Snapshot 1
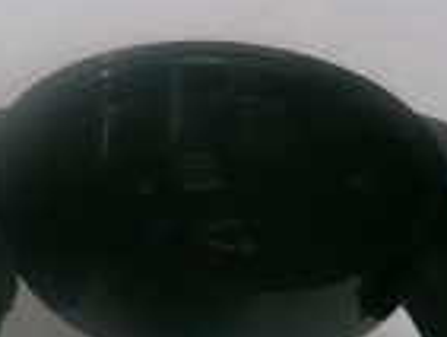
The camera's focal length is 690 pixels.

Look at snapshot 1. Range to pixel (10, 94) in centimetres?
16.5

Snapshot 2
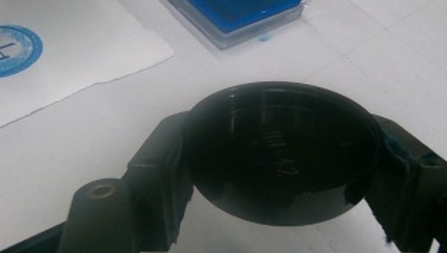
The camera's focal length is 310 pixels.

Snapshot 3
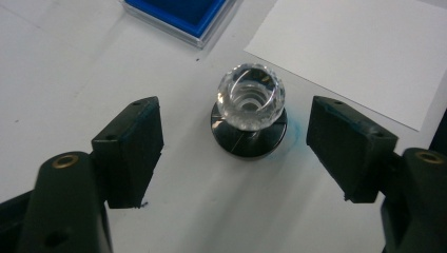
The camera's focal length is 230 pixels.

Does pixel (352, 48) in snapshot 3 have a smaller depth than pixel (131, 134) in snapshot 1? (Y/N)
N

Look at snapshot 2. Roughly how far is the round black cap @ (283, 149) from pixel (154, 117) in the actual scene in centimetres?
10.2

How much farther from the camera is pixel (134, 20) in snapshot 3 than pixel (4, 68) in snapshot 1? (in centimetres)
4.8

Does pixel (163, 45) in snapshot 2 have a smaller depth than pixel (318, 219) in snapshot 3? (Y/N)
N

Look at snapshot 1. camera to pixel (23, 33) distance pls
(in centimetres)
17.6

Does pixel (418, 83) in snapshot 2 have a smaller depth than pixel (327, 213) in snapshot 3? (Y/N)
N

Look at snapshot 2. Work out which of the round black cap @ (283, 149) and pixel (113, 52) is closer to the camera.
round black cap @ (283, 149)

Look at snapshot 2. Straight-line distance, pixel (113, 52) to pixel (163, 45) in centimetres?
3.2

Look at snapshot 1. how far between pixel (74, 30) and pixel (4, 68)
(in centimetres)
2.4

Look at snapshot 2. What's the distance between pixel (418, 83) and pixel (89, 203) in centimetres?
24.8

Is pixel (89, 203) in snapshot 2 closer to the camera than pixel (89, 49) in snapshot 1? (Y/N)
Y

